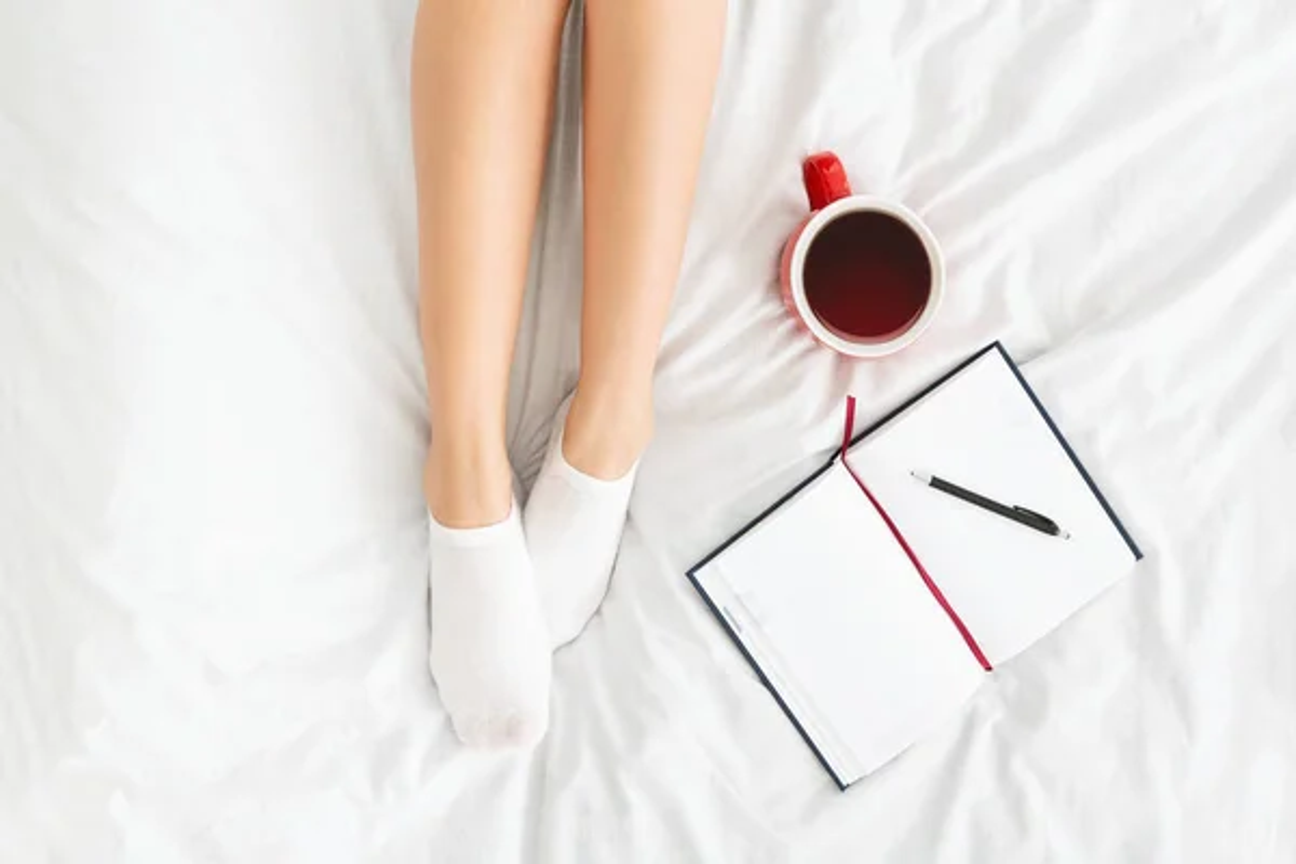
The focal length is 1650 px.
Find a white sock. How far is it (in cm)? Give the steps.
Position in the image: (573, 536)
Endpoints: (567, 642), (569, 400)
Size in pixels = √((569 − 567)² + (642 − 400)²) = 242 px
Actual size ≈ 18.7 cm
Distance = focal length × actual size ÷ size in pixels = 1650 × 18.7 ÷ 242 = 127.5 cm
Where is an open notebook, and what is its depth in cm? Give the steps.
Position in the image: (914, 564)
Endpoints: (772, 690), (1061, 439)
Size in pixels = √((1061 − 772)² + (690 − 439)²) = 383 px
Actual size ≈ 29.5 cm
Distance = focal length × actual size ÷ size in pixels = 1650 × 29.5 ÷ 383 = 127.1 cm
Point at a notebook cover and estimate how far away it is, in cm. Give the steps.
Position in the image: (830, 465)
Endpoints: (731, 638), (1042, 405)
Size in pixels = √((1042 − 731)² + (638 − 405)²) = 389 px
Actual size ≈ 30.0 cm
Distance = focal length × actual size ÷ size in pixels = 1650 × 30.0 ÷ 389 = 127.2 cm
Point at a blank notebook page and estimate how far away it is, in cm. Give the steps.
Position in the image: (983, 541)
Endpoints: (925, 398), (1063, 618)
Size in pixels = √((1063 − 925)² + (618 − 398)²) = 260 px
Actual size ≈ 20.2 cm
Distance = focal length × actual size ÷ size in pixels = 1650 × 20.2 ÷ 260 = 128.2 cm
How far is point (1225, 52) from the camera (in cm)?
129.2
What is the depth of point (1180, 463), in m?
1.283
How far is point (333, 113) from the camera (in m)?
1.255
